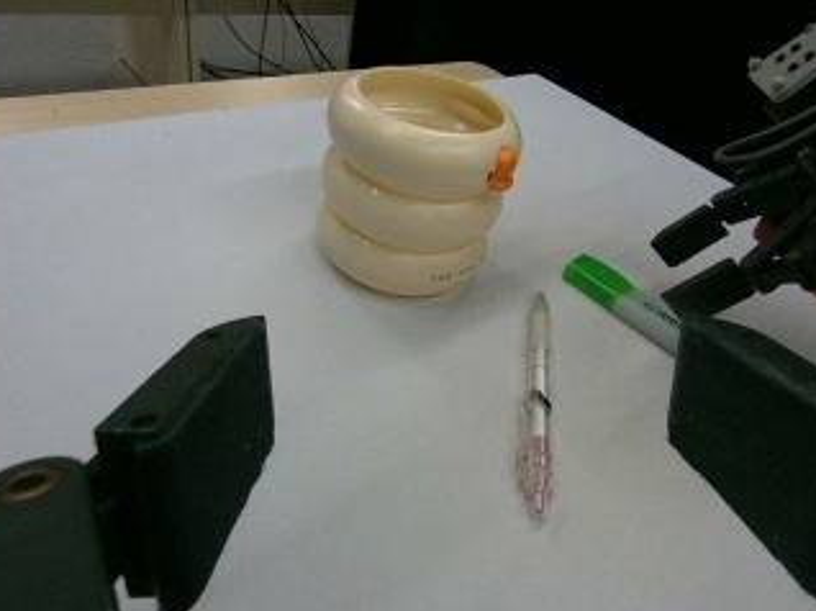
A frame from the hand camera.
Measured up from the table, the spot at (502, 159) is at 9cm.
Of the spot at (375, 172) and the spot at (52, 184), the spot at (52, 184) is lower.
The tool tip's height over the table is 13cm.
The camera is 20cm above the table.
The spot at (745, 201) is 8cm above the table.
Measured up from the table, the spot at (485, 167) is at 9cm.
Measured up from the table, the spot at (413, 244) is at 4cm.
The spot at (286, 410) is 0cm above the table.
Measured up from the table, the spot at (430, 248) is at 4cm.
